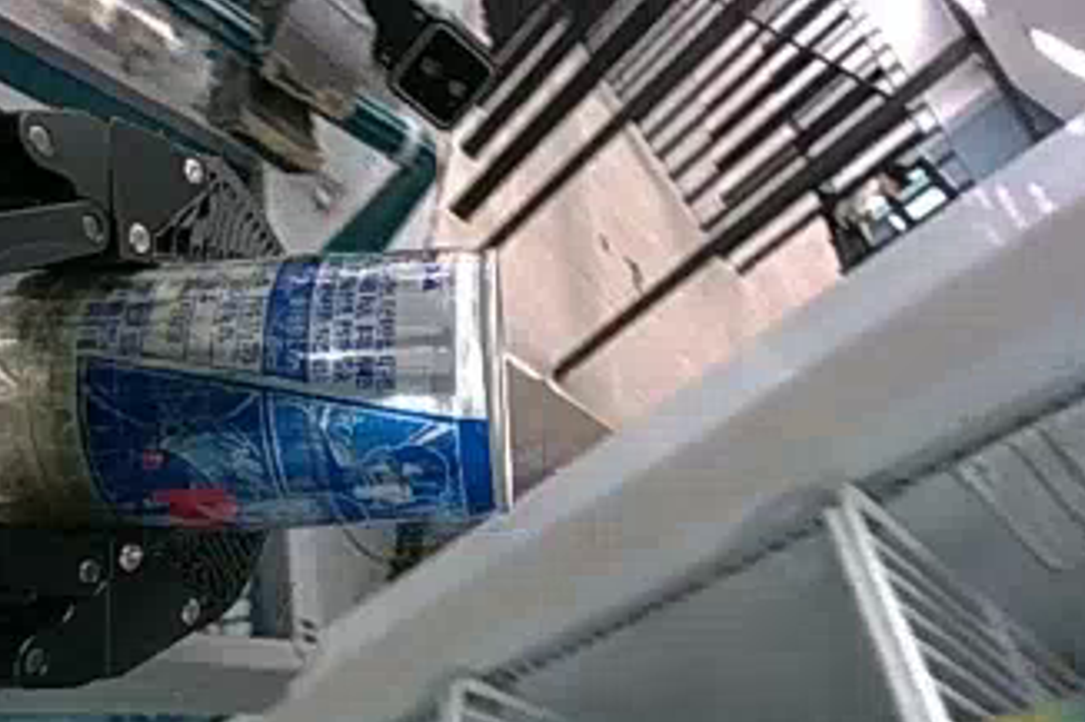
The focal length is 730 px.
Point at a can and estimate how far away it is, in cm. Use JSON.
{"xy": [254, 394], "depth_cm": 12.2}
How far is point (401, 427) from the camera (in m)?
0.122
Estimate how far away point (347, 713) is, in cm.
54.0
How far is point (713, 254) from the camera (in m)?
1.223
